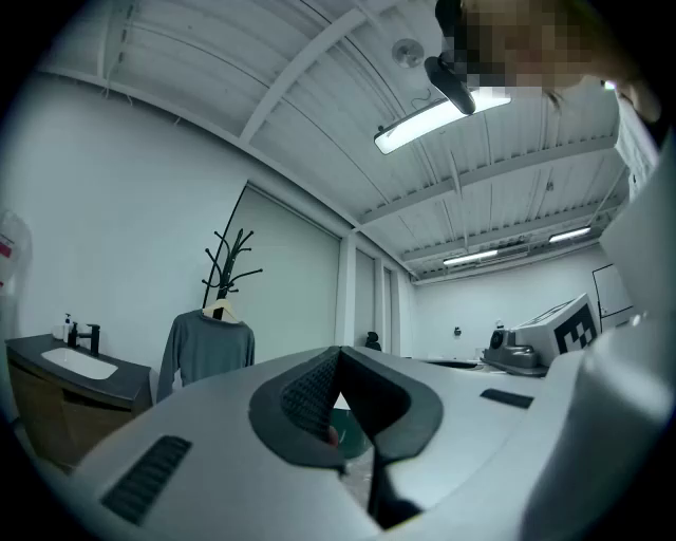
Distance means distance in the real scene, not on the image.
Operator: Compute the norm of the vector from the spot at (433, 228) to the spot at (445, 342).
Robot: Somewhere around 3.08 m.
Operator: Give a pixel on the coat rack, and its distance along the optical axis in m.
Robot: (228, 264), 0.85 m
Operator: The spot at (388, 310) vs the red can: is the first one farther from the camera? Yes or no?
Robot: I can't see the red can here.
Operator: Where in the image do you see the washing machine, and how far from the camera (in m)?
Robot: I don't see a washing machine.
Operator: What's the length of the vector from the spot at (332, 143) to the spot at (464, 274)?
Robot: Somewhere around 4.32 m.
